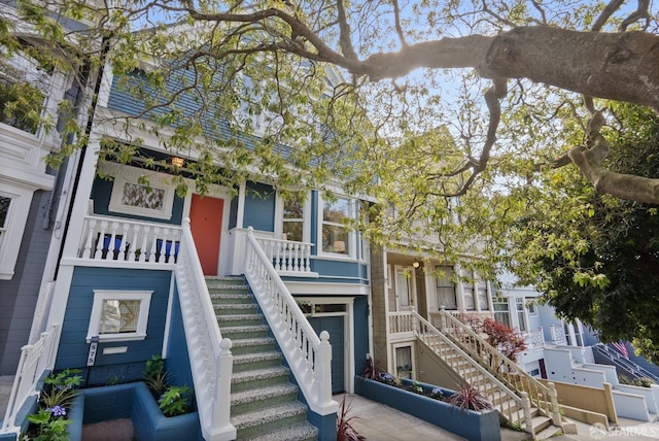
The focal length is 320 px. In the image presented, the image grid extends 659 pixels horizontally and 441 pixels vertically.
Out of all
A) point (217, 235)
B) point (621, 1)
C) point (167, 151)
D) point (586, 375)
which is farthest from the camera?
point (586, 375)

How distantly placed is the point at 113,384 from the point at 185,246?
2.61 meters

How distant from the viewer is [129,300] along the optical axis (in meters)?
6.10

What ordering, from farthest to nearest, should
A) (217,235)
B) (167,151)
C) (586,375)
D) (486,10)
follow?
(586,375), (217,235), (167,151), (486,10)

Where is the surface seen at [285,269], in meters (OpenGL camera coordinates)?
(-1.08, -1.20, -7.85)

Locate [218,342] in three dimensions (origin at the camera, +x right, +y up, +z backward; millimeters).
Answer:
(-1479, -1630, -4270)

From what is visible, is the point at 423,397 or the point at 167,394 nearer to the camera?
the point at 167,394

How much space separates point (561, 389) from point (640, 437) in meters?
2.83

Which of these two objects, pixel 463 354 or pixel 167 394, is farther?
pixel 463 354

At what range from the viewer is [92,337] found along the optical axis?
550cm

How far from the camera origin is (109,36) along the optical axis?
4473mm

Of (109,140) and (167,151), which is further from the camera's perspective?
(167,151)

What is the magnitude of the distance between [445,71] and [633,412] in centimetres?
1555

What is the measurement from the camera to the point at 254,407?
14.8 ft

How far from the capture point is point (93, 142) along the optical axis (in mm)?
6098

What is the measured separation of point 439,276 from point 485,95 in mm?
3968

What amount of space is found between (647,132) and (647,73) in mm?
5917

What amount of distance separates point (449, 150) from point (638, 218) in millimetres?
3584

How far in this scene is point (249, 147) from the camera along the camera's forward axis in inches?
325

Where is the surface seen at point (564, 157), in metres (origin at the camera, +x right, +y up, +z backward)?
(3.90, 1.05, -5.30)

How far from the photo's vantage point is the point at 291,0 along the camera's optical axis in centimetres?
627

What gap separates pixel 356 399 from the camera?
27.4 ft

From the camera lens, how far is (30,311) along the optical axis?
5719mm
